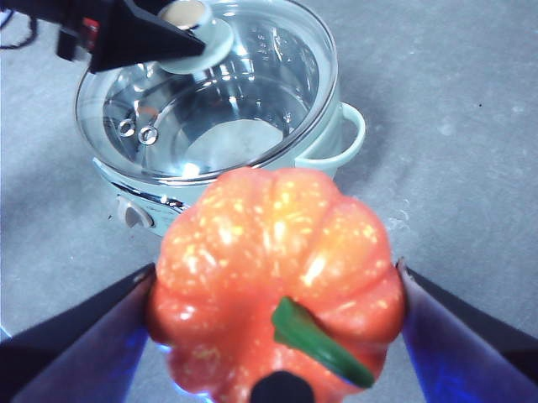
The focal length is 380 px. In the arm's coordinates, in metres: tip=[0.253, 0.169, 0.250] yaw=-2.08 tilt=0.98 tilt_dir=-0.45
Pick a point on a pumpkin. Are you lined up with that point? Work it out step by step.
Pumpkin: pixel (274, 281)
Spot straight below the gripper: (275, 273)
Error right in the picture ≈ 0.004 m
Error up in the picture ≈ -0.019 m
Picture right, in the arm's axes = (cos(yaw), sin(yaw)) = (cos(-2.08), sin(-2.08)) = (-0.487, -0.873)
Picture up, in the arm's axes = (-sin(yaw), cos(yaw)) = (0.873, -0.487)
Move = error right × picture right + error up × picture up = 0.004 × (-0.487, -0.873) + (-0.019) × (0.873, -0.487) = (-0.019, 0.006) m
Goal = tip + move = (0.253, 0.169) + (-0.019, 0.006) = (0.234, 0.175) m
Distance to move = √((-0.019)² + 0.006²) = 0.01992 m
Lined up (within 0.02 m)? 0.01992 < 0.02, so yes
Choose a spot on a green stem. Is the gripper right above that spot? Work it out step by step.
Green stem: pixel (319, 341)
Spot straight below the gripper: (275, 273)
Error right in the picture ≈ 0.014 m
Error up in the picture ≈ -0.033 m
Picture right, in the arm's axes = (cos(yaw), sin(yaw)) = (cos(-2.08), sin(-2.08)) = (-0.487, -0.873)
Picture up, in the arm's axes = (-sin(yaw), cos(yaw)) = (0.873, -0.487)
Move = error right × picture right + error up × picture up = 0.014 × (-0.487, -0.873) + (-0.033) × (0.873, -0.487) = (-0.036, 0.004) m
Goal = tip + move = (0.253, 0.169) + (-0.036, 0.004) = (0.217, 0.173) m
Distance to move = √((-0.036)² + 0.004²) = 0.036 m
Lined up (within 0.02 m)? 0.036 ≥ 0.02, so no
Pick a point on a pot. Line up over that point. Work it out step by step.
Pot: pixel (189, 186)
Spot straight below the gripper: (275, 273)
Error right in the picture ≈ -0.075 m
Error up in the picture ≈ 0.121 m
Picture right, in the arm's axes = (cos(yaw), sin(yaw)) = (cos(-2.08), sin(-2.08)) = (-0.487, -0.873)
Picture up, in the arm's axes = (-sin(yaw), cos(yaw)) = (0.873, -0.487)
Move = error right × picture right + error up × picture up = -0.075 × (-0.487, -0.873) + 0.121 × (0.873, -0.487) = (0.142, 0.007) m
Goal = tip + move = (0.253, 0.169) + (0.142, 0.007) = (0.395, 0.176) m
Distance to move = √(0.142² + 0.007²) = 0.142 m
Lined up to begin with (within 0.02 m)? 0.142 ≥ 0.02, so no
